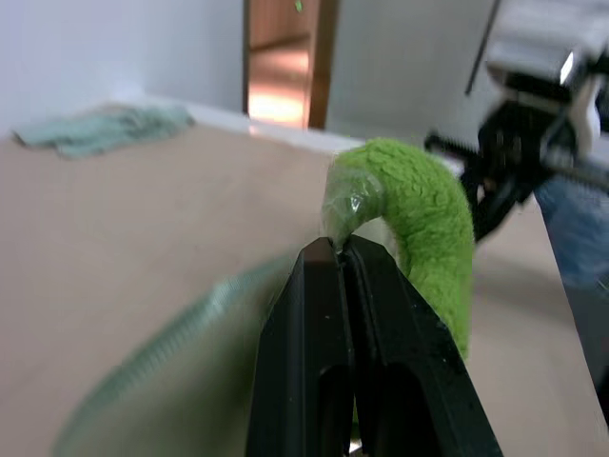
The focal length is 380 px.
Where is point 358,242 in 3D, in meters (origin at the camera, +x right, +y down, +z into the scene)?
(0.013, 0.003, 0.090)

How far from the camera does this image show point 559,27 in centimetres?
16.8

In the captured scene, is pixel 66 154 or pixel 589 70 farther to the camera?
pixel 66 154

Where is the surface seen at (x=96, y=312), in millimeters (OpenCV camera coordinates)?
(-172, 70, 308)

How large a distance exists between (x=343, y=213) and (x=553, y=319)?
0.357 metres

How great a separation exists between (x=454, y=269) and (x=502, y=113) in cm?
15.1

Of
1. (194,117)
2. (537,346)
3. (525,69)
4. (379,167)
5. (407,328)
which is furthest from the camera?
(194,117)

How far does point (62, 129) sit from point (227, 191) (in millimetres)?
308

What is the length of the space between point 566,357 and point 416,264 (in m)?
0.304

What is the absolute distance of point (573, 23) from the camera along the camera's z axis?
168 millimetres

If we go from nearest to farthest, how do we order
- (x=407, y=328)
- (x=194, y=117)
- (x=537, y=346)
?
(x=407, y=328) → (x=537, y=346) → (x=194, y=117)

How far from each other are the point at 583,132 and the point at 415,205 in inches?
6.77

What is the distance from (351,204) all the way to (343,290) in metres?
0.031

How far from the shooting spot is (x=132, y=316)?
308 millimetres

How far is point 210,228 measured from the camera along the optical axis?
425 mm

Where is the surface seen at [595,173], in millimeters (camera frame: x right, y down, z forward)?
(163, -30, 207)

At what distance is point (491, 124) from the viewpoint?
8.63 inches

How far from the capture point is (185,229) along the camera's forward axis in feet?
1.366

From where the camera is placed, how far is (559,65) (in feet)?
0.555

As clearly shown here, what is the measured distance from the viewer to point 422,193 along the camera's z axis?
0.329 feet

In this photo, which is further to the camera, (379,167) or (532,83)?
(532,83)

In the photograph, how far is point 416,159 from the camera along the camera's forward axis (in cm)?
10.2

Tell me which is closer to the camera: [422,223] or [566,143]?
[422,223]
